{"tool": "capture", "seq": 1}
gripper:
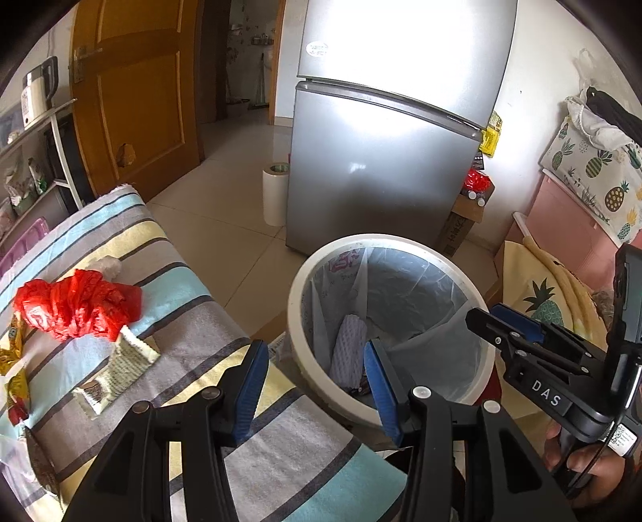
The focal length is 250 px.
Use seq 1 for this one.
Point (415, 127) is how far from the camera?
About 45.7 centimetres.

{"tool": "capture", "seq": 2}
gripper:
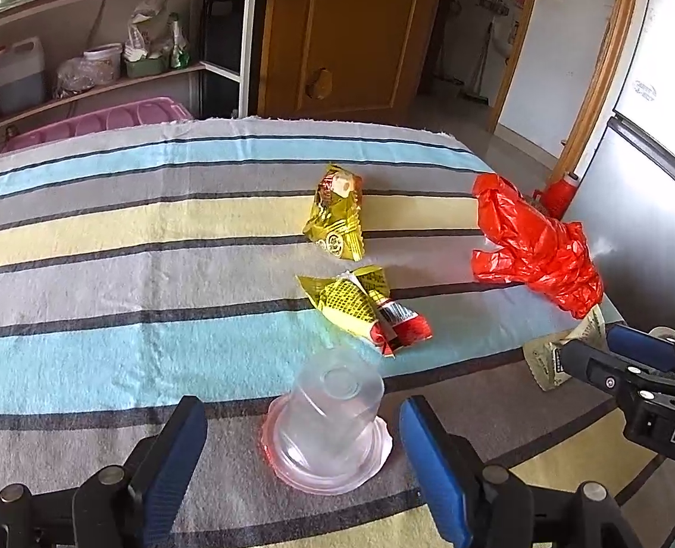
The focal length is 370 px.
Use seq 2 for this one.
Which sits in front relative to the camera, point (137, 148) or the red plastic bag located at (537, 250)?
I'd say the red plastic bag located at (537, 250).

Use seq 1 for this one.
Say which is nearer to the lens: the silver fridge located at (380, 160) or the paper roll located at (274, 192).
Closer: the silver fridge

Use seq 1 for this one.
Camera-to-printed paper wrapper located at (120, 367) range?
11.8 centimetres.

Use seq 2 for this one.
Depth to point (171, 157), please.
Depth: 27.0 centimetres.

